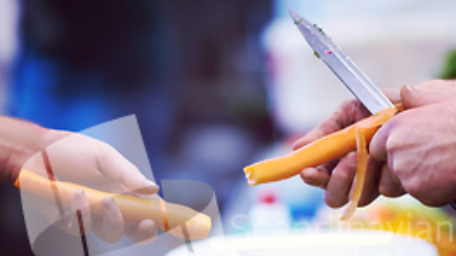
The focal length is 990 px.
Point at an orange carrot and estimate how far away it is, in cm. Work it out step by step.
Pixel: (125, 203)
Opposite edges: (18, 179), (210, 227)
Size in pixels = √((210 - 18)² + (227 - 179)²) = 198 px
Actual size ≈ 19.2 cm
Distance from the camera = focal length × actual size / size in pixels = 990 × 19.2 / 198 = 96.0 cm
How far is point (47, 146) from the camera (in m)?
1.02
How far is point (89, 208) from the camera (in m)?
0.95
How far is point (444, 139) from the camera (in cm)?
84.7
